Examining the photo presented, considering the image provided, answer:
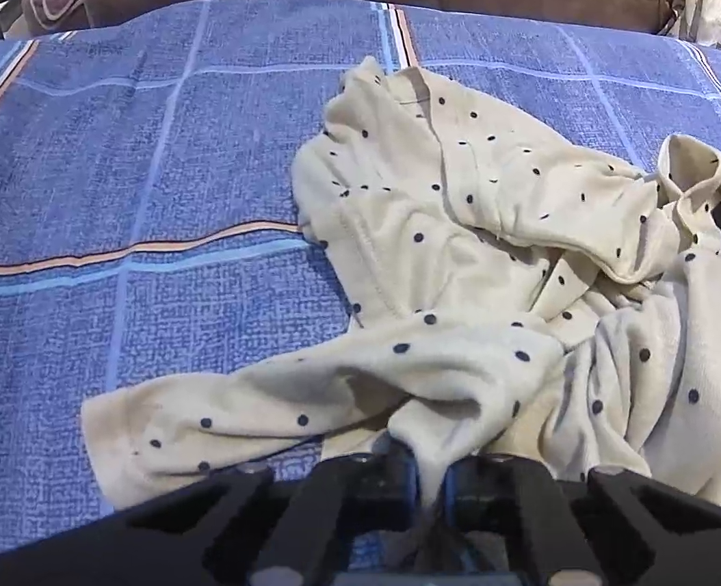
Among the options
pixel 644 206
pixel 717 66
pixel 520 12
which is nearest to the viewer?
pixel 644 206

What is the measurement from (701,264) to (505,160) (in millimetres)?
127

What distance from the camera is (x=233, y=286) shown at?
22.9cm

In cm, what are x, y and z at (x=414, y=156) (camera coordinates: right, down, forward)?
(2.7, -7.3, 26.3)

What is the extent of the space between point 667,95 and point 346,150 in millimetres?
290

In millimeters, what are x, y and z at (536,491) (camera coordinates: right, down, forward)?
(30, 35, 81)

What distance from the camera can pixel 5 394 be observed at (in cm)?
19.1

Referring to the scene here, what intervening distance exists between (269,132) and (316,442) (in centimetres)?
18.8

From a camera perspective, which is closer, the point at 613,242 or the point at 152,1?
the point at 613,242

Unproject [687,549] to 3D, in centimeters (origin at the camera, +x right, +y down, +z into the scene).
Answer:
(4.6, 3.7, 5.5)

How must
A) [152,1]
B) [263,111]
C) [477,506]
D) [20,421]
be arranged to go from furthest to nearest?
[152,1], [263,111], [20,421], [477,506]

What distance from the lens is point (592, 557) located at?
0.059m

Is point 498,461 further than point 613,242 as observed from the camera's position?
No

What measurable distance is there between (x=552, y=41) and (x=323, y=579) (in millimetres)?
436

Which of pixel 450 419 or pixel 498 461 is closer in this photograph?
pixel 498 461

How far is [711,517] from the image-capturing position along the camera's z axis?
0.210 ft

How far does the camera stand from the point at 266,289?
0.226m

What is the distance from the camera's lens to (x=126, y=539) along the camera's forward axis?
0.066m

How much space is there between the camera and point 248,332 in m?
0.213

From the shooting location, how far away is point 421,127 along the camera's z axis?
272mm

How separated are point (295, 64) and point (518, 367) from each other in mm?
281

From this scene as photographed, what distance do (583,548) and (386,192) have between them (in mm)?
179

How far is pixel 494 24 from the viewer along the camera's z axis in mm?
388
